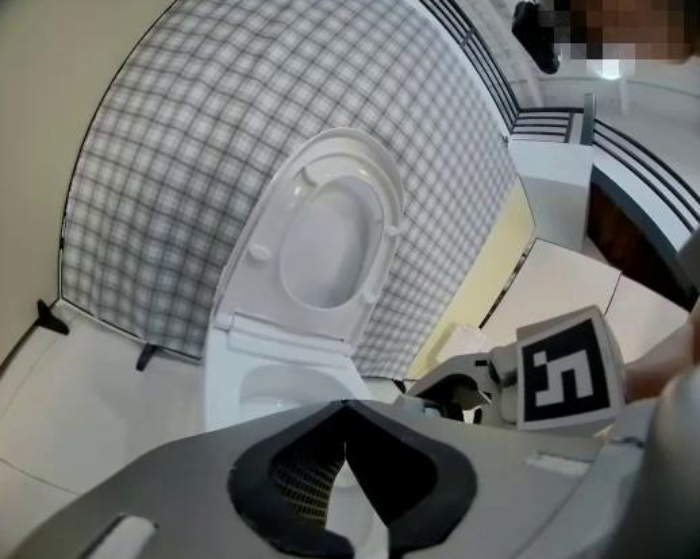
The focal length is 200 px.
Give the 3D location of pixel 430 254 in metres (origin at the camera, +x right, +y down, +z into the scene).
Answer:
(0.411, -0.130, 1.012)

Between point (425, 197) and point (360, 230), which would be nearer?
point (360, 230)

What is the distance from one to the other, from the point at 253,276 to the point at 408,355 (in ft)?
4.005

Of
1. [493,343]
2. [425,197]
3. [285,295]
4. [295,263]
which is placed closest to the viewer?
[285,295]

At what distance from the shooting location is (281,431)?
68mm

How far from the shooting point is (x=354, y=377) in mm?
488

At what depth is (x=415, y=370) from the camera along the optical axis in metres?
1.420

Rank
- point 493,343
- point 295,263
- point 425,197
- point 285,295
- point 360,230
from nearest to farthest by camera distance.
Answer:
1. point 285,295
2. point 295,263
3. point 360,230
4. point 425,197
5. point 493,343

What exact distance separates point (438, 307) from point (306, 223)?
1.062m

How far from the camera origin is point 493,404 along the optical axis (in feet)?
0.404

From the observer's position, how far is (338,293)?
0.560 m

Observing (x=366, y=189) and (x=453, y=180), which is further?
(x=453, y=180)

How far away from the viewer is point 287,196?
1.239 ft

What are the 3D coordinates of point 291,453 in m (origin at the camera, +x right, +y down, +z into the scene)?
(-0.021, 0.065, 0.059)

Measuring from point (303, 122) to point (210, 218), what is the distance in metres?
0.416

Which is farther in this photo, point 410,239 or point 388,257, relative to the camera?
point 410,239

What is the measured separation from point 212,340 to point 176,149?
22.77 inches

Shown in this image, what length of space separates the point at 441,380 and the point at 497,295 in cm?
184.0

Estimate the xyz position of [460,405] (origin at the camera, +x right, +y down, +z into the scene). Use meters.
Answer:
(0.116, 0.129, 0.177)

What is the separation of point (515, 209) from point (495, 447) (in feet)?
5.913

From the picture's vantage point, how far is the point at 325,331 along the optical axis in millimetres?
516

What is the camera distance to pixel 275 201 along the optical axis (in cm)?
36.8

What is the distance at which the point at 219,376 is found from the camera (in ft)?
0.902
